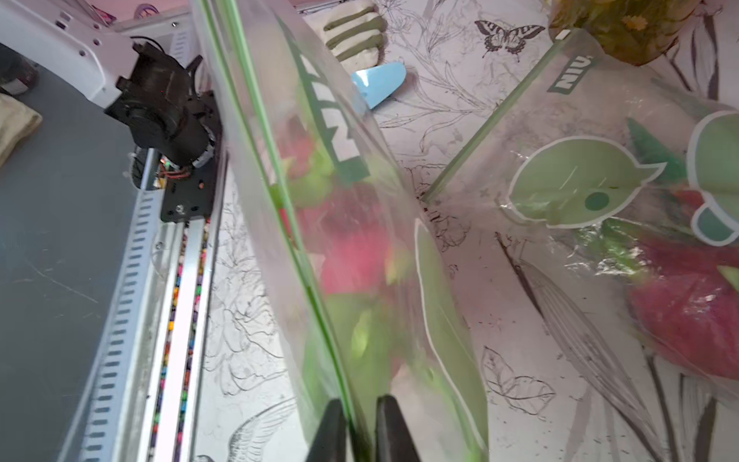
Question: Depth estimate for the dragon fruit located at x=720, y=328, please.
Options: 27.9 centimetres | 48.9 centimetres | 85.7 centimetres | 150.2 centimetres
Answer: 27.9 centimetres

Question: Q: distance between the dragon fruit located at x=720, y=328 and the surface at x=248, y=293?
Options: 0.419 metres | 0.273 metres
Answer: 0.419 metres

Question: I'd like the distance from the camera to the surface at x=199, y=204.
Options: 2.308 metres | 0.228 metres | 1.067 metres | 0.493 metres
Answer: 0.493 metres

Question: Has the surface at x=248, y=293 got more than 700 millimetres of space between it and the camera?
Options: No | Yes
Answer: No

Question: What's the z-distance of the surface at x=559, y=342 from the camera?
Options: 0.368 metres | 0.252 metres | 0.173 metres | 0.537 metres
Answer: 0.368 metres

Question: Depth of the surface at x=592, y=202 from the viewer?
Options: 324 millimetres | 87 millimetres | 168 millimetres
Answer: 324 millimetres

